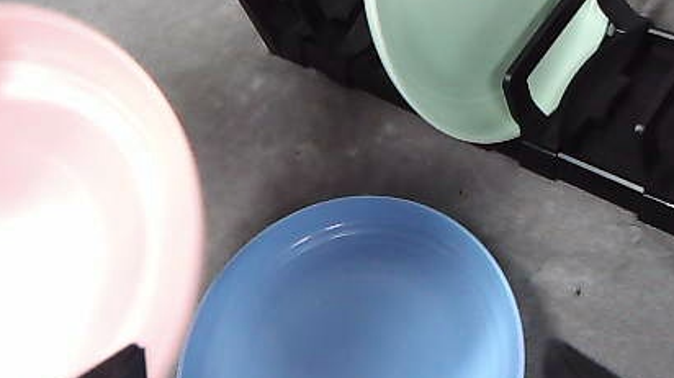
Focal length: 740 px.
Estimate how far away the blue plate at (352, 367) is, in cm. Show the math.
Physical size ≈ 19.1 cm
Opposite edges: (179, 376), (522, 376)
Apparent size = 522 − 179 = 343 px
Depth = focal length × physical size ÷ apparent size = 740 × 19.1 ÷ 343 = 41.2 cm
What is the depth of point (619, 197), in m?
0.42
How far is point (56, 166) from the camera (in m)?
0.32
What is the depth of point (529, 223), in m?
0.43
